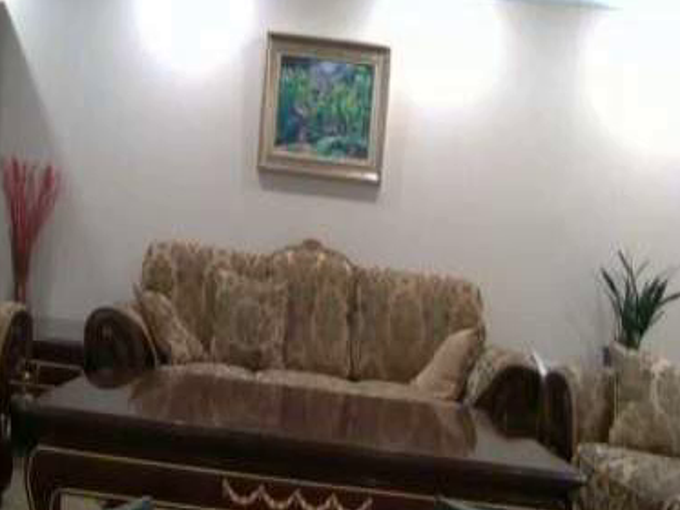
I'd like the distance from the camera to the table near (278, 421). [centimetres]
189.7 centimetres
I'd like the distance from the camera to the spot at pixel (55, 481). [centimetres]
167.0 centimetres
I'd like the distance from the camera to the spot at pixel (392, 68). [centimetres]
386.0 centimetres
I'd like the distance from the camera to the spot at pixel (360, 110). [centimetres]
382.9 centimetres
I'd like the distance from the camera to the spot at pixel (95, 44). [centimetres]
370.9 centimetres
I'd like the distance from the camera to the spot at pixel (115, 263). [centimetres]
368.5 centimetres
